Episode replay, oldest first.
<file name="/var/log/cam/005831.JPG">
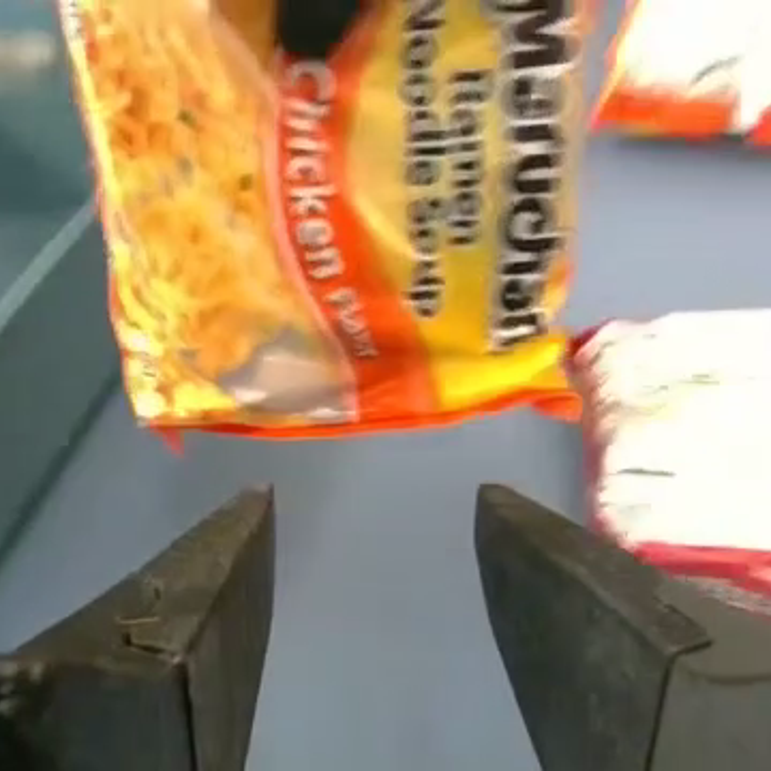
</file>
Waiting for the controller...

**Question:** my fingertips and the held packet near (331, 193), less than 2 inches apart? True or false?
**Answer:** false

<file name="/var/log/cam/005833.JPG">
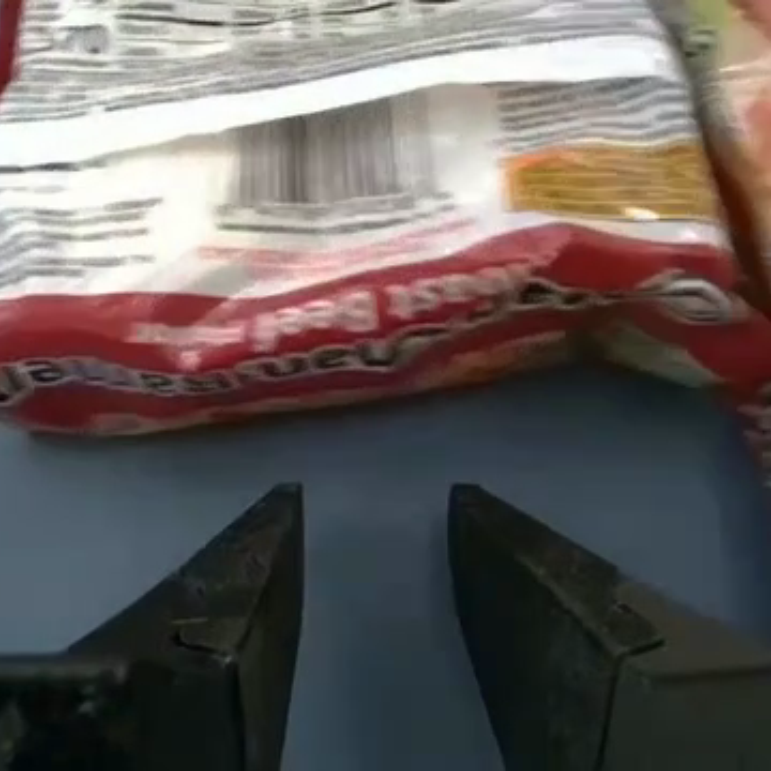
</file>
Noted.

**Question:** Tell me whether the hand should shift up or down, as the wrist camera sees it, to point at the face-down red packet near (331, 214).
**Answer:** up

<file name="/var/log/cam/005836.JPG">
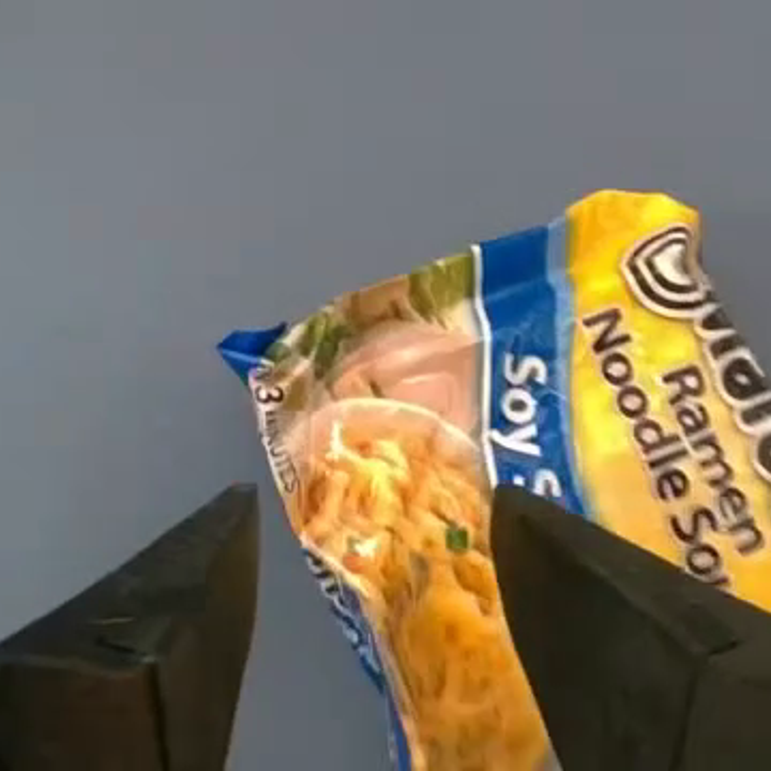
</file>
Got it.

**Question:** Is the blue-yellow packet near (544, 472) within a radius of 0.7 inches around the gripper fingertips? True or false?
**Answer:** false

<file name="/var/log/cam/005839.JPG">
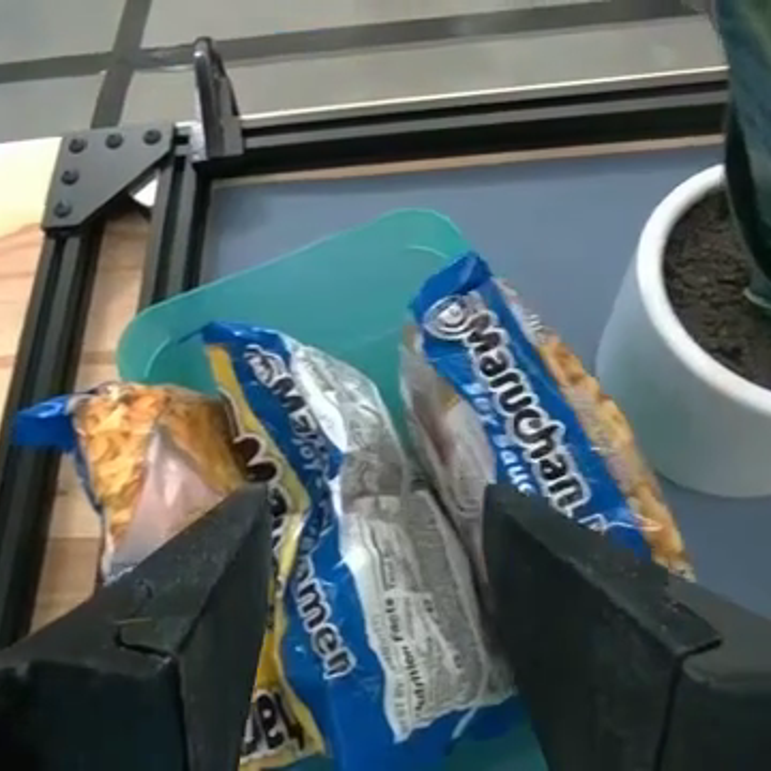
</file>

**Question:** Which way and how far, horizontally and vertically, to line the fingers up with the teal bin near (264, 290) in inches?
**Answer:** left by 1.1 inches, up by 0.2 inches

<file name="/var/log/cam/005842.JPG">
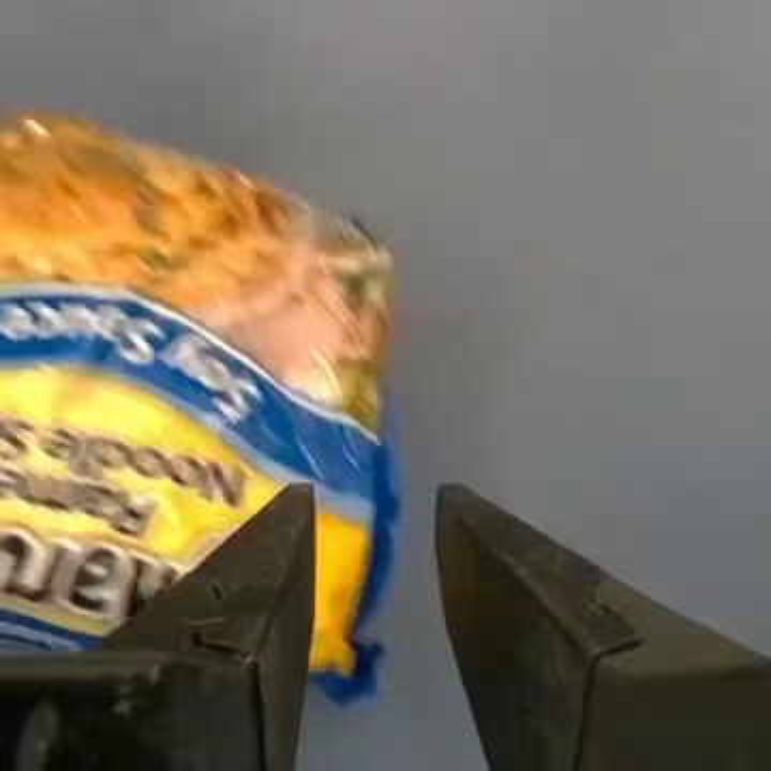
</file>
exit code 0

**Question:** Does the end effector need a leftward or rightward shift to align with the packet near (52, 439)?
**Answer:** left

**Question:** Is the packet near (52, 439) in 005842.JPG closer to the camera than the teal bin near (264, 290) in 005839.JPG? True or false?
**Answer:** true

